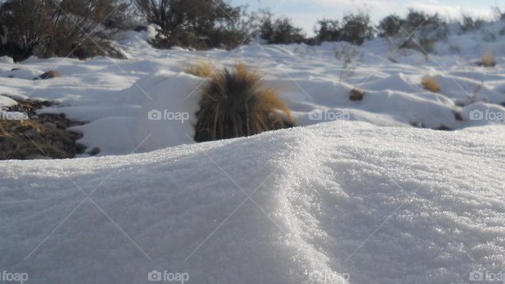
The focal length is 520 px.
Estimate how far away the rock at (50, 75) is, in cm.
639.5
